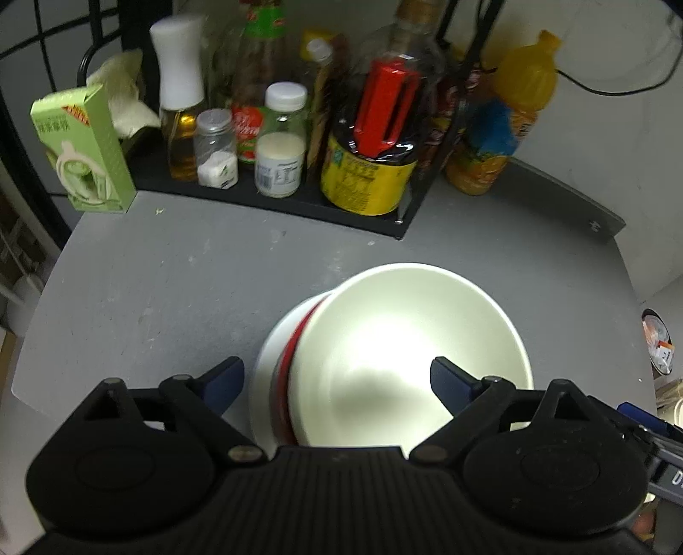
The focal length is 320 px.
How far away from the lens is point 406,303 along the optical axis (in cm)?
20.1

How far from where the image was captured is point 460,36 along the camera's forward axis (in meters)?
0.301

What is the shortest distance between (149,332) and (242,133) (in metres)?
0.236

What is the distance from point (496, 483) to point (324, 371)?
5.56 inches

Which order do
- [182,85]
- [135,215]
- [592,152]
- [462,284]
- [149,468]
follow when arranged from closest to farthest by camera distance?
[149,468], [462,284], [182,85], [135,215], [592,152]

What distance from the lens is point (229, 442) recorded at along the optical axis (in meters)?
0.063

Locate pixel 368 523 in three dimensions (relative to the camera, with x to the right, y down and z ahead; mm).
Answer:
(5, 39, 41)

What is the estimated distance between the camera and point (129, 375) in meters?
0.238

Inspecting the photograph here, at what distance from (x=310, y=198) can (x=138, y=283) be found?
8.57 inches

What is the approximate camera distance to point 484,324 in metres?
0.193

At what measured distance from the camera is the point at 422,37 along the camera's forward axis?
20.2 centimetres

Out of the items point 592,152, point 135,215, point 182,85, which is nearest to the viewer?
point 182,85

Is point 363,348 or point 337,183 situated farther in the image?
point 337,183

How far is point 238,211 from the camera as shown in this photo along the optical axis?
1.143 feet

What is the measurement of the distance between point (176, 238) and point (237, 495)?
328 millimetres

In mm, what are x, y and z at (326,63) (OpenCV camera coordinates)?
(-12, -209, 248)

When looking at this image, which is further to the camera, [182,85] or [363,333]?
[182,85]

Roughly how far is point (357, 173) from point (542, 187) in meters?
0.414

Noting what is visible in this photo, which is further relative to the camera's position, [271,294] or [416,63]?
[271,294]

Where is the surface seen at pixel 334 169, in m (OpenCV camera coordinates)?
(-0.005, -0.118, 0.313)

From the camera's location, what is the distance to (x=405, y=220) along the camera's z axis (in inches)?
13.54

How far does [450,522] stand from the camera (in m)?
0.039

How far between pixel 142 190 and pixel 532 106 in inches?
20.03
